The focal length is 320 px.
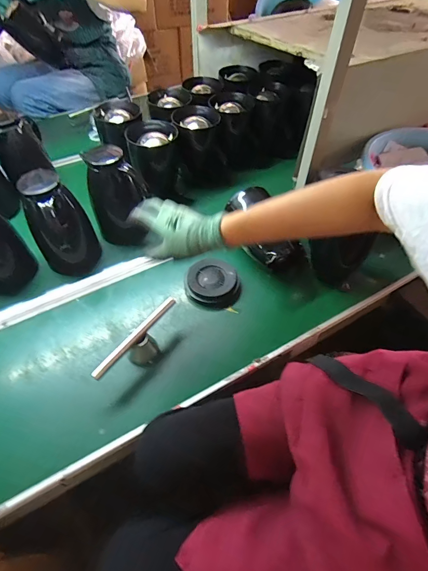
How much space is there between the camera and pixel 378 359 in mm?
504

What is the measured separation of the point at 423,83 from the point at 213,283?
98.7 cm

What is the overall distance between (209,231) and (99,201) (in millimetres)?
456

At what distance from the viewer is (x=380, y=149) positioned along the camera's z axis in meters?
0.92

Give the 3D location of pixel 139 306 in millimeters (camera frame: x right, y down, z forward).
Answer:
(-163, 47, 713)

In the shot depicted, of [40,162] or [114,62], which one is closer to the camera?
[40,162]

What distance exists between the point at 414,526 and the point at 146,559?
338mm

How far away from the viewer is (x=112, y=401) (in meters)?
0.59

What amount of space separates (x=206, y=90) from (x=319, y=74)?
1.460 ft

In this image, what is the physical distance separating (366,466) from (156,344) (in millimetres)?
410

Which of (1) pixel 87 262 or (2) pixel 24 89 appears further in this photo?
(2) pixel 24 89

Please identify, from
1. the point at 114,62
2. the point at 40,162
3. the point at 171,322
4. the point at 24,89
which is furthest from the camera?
the point at 114,62

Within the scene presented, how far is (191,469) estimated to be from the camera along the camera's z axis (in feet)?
1.61

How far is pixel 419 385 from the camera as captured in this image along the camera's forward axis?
1.388ft

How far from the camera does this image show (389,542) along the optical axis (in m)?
0.37

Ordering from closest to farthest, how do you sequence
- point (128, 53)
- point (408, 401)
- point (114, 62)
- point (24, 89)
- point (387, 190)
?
point (387, 190) → point (408, 401) → point (24, 89) → point (114, 62) → point (128, 53)

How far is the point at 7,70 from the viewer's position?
4.024ft

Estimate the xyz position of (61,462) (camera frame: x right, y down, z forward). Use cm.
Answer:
(-25.1, 29.0, 53.0)

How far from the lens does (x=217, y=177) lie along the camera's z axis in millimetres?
976

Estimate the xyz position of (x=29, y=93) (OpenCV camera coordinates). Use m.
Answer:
(-0.671, -0.698, 1.177)

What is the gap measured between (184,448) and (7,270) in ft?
1.84

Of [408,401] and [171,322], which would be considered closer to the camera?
[408,401]

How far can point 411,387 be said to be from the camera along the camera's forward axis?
1.403 ft
